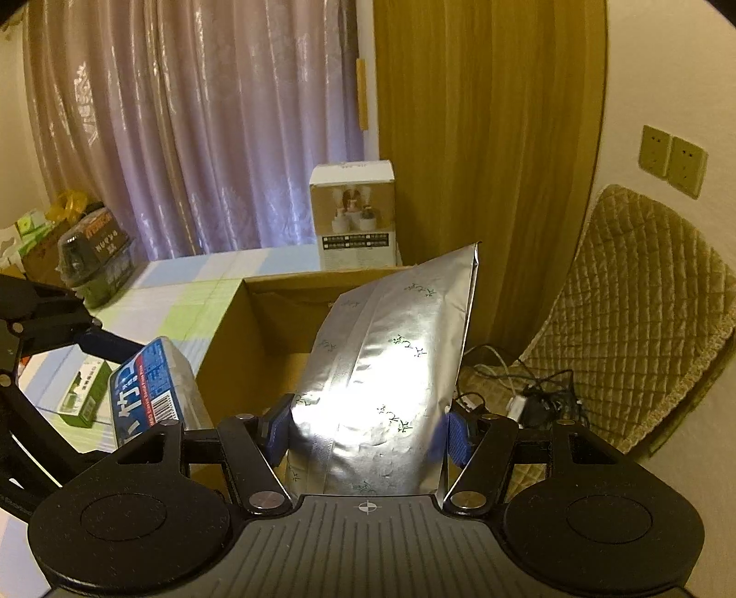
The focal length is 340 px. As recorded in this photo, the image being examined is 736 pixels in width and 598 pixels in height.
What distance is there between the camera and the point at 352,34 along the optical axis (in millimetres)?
977

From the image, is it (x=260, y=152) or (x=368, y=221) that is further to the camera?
(x=260, y=152)

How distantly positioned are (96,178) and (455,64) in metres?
1.655

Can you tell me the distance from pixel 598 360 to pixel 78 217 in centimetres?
192.7

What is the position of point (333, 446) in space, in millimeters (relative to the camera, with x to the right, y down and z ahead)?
(-10, 42, 109)

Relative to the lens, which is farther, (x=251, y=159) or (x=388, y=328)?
(x=251, y=159)

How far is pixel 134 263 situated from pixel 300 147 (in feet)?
2.945

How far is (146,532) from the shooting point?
42mm

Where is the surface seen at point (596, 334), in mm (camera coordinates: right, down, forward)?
(464, 31, 579)

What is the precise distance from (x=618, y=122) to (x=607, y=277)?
33.0 cm

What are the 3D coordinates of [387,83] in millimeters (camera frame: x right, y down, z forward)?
(41, -415, 507)

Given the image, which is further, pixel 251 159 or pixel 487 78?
pixel 251 159

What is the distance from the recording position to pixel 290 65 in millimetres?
1064

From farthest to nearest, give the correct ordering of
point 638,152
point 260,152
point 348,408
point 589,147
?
point 260,152
point 589,147
point 638,152
point 348,408

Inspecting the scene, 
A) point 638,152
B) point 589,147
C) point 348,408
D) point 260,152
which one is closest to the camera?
point 348,408

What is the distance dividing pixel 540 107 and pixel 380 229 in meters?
0.419

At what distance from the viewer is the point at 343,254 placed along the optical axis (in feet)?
1.828

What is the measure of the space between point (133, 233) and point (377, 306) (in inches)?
69.96

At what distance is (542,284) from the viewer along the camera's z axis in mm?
789

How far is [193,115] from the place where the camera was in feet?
3.731

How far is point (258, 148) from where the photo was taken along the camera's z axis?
1.293 m

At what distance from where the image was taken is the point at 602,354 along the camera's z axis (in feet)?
1.832

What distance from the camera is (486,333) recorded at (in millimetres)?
882
